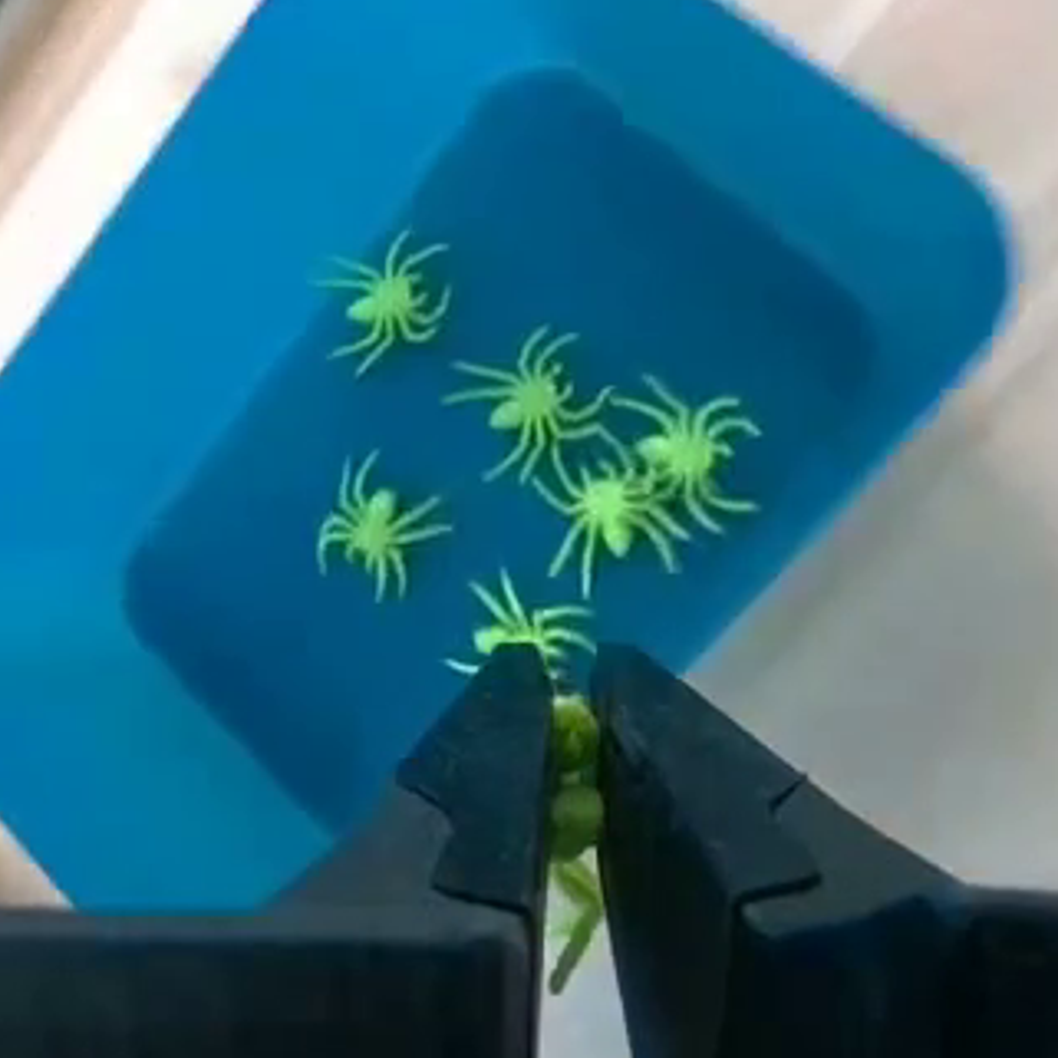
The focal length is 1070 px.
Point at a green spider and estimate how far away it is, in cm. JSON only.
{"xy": [687, 453], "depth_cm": 22.3}
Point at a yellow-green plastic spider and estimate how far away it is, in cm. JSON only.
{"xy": [374, 529], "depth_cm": 24.2}
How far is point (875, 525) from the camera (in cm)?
21.3
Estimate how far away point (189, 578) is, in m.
0.257
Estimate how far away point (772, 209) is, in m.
0.216
